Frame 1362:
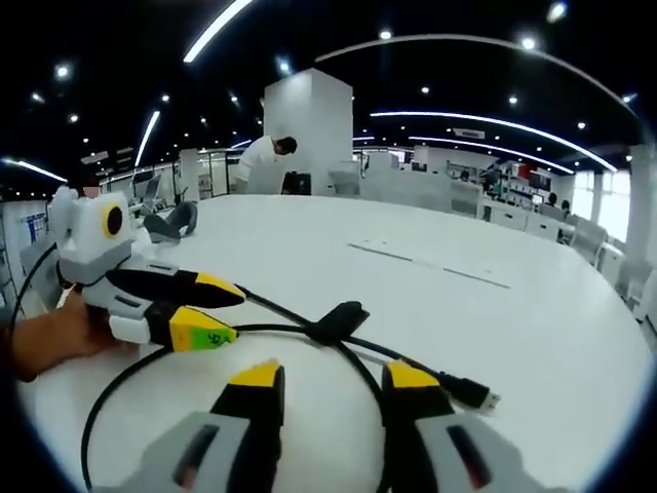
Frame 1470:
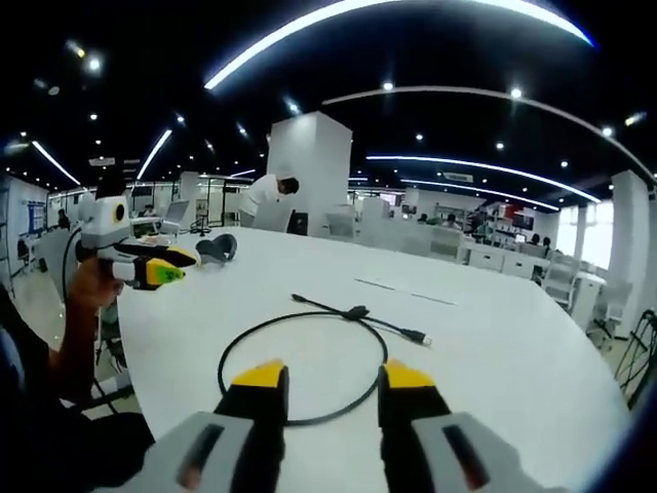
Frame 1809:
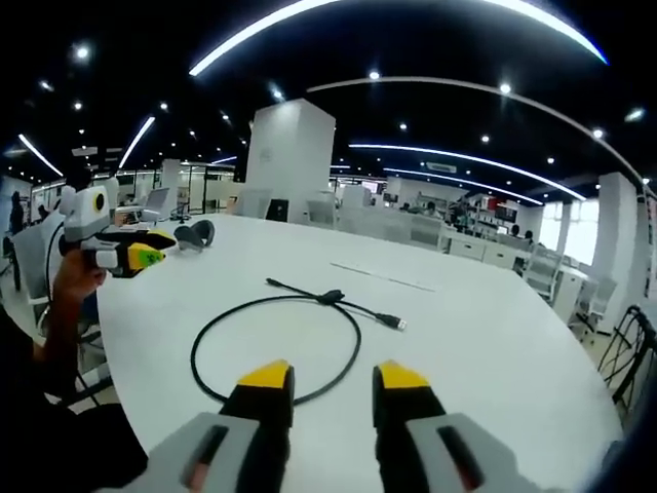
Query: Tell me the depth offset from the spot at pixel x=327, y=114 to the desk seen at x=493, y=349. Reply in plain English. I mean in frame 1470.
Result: Just about -3.185 m.
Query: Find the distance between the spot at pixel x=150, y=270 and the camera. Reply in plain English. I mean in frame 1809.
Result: 0.435 m or so.
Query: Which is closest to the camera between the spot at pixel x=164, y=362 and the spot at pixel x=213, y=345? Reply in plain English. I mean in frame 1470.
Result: the spot at pixel x=164, y=362
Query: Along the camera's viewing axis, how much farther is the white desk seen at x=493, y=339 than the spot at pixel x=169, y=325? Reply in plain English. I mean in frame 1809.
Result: The white desk seen at x=493, y=339 sits 0.041 m further back.
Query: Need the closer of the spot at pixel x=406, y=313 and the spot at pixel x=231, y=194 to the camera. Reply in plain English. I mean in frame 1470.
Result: The spot at pixel x=406, y=313 is the nearer one.
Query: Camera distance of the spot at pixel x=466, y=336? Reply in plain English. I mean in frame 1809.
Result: The spot at pixel x=466, y=336 sits about 0.317 m away.
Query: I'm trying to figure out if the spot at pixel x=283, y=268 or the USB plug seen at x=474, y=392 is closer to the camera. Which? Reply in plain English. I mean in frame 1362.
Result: The USB plug seen at x=474, y=392 is closer.
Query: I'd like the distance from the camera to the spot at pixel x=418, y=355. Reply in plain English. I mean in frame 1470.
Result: About 0.292 m from the camera.
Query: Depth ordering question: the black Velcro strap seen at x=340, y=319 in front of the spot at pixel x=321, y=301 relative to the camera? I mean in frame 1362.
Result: yep
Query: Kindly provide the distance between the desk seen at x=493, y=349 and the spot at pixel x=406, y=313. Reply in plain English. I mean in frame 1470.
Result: Best guess: 0.208 m.
